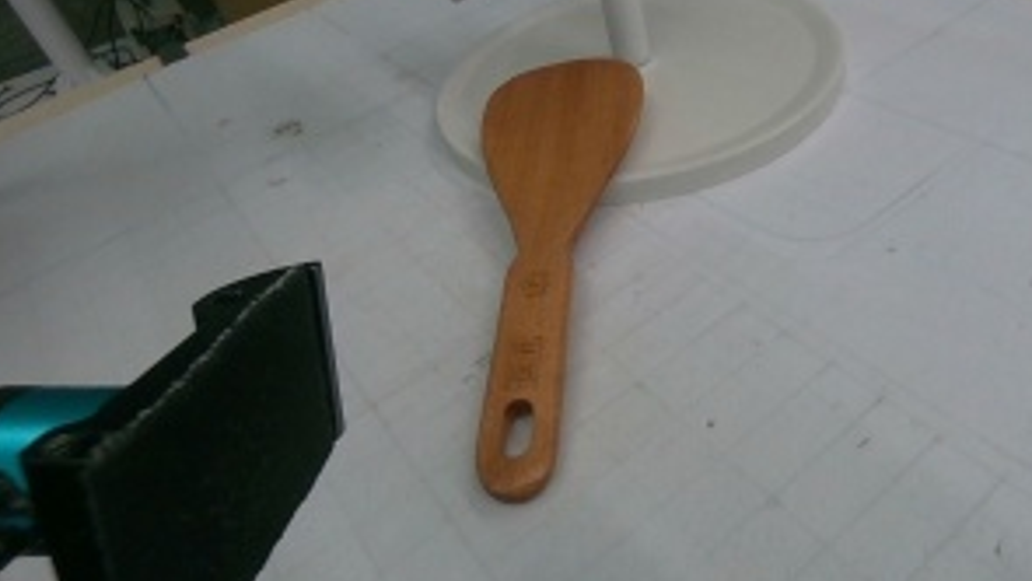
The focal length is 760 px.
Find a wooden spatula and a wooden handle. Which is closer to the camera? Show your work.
Wooden spatula: at (561, 117), depth ≈ 34.0 cm
Wooden handle: at (519, 407), depth ≈ 23.9 cm
Comparison: 23.9 < 34.0
Closer: wooden handle
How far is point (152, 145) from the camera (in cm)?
44.4
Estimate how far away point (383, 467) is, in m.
0.240
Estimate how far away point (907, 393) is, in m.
0.226
